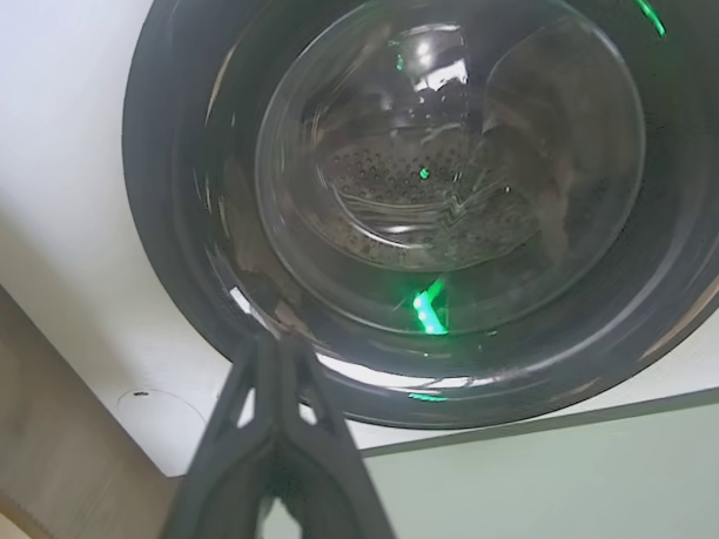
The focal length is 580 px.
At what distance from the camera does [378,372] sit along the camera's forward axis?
0.549 metres

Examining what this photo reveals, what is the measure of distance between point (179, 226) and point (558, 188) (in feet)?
0.997

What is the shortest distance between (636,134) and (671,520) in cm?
56.0

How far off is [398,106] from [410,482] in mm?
491

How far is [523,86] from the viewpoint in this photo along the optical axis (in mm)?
427

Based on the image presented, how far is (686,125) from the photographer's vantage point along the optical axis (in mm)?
419

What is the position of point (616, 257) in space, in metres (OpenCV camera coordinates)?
(0.208, -0.010, 0.498)

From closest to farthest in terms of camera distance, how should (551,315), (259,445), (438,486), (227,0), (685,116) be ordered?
(259,445) < (227,0) < (685,116) < (551,315) < (438,486)

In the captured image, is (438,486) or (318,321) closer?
(318,321)

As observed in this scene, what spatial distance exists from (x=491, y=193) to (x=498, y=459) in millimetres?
362

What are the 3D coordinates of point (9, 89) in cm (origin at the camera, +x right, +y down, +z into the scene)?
(-28.0, -14.5, 43.1)

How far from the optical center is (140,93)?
1.299 ft

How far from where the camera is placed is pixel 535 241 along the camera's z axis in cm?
50.3

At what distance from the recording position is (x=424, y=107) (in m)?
0.443

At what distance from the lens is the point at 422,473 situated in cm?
72.4

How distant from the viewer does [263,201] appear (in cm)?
47.7

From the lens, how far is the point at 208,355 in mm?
595

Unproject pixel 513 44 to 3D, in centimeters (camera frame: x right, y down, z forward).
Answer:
(10.3, -15.4, 40.7)

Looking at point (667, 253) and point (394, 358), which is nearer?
point (667, 253)

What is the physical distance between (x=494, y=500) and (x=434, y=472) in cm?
9.4

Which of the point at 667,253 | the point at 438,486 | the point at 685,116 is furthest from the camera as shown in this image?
the point at 438,486

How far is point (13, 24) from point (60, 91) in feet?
0.185

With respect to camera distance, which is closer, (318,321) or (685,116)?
(685,116)
